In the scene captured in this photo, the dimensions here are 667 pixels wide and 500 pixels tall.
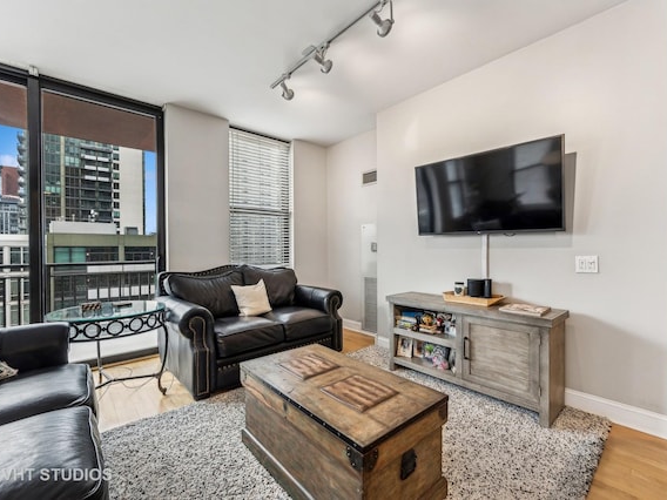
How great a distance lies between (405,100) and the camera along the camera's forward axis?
331cm

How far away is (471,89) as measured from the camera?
2.82 metres

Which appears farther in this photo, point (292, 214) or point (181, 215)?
point (292, 214)

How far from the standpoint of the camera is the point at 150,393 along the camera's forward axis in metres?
2.43

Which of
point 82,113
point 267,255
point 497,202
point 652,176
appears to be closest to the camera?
point 652,176

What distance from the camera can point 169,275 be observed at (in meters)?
3.02

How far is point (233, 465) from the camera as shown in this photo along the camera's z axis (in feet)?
5.37

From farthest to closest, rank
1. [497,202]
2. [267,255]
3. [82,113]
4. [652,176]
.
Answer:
1. [267,255]
2. [82,113]
3. [497,202]
4. [652,176]

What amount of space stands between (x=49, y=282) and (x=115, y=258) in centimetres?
61

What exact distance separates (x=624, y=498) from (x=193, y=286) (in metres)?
3.15

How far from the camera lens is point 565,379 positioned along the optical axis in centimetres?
234

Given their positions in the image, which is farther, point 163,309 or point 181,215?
point 181,215

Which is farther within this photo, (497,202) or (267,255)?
(267,255)

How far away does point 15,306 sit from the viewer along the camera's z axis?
2.84m

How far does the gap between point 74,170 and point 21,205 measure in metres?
0.54

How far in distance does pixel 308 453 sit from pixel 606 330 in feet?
6.99

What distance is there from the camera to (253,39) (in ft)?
7.52

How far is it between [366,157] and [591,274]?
108 inches

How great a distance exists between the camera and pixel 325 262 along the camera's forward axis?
15.7 feet

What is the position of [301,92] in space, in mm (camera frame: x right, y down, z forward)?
(-326, -1559, 3096)

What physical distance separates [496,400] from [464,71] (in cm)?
271

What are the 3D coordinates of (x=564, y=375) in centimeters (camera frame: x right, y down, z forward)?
(164, 90, 233)

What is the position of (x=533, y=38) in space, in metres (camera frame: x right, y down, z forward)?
(1.48, -1.58, 2.41)
